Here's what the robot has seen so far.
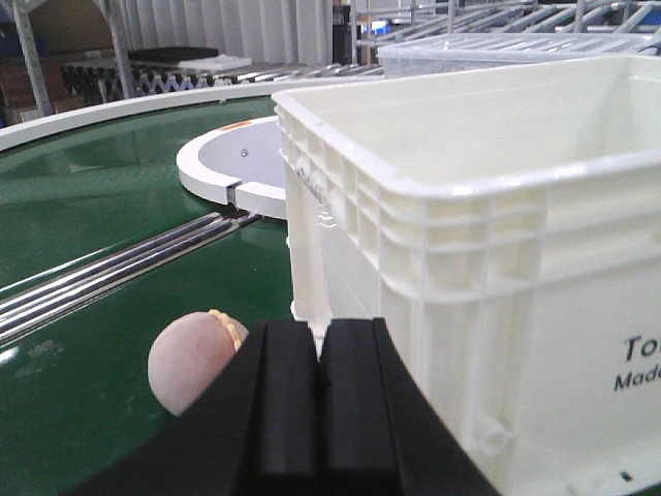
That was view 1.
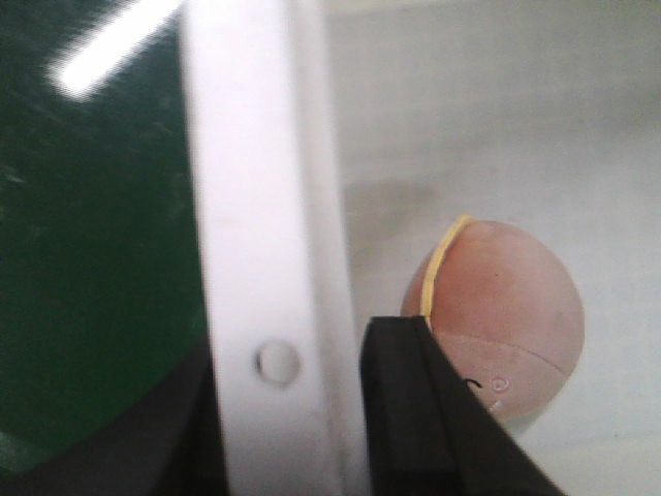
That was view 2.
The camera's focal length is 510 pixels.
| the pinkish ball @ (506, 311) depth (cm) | 20.5 |
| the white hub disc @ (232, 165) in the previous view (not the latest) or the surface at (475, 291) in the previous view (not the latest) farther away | white hub disc @ (232, 165) in the previous view (not the latest) |
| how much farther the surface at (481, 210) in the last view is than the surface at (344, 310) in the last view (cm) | 21.5 |
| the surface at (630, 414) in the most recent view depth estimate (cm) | 29.5 |
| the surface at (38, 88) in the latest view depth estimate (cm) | 29.0 |
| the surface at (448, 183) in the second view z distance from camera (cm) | 29.0 |
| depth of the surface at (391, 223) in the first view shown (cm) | 22.8 |
